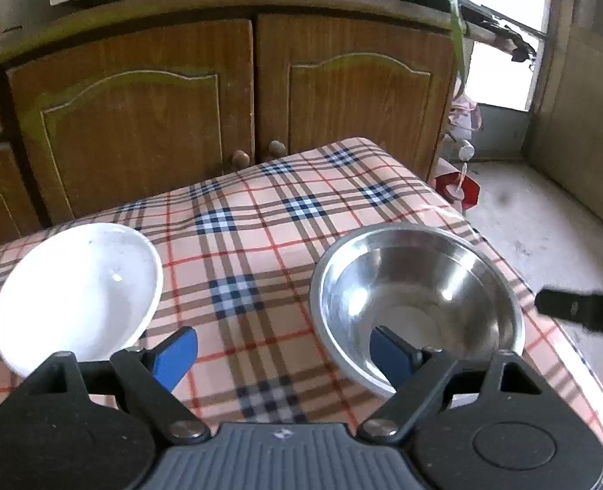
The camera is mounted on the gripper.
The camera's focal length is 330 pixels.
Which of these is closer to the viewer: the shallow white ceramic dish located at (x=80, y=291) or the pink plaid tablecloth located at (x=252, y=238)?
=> The shallow white ceramic dish
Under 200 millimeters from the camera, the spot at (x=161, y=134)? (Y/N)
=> N
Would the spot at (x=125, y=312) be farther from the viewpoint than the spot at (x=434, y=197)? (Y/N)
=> N
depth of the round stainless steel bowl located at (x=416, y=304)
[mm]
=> 269 millimeters
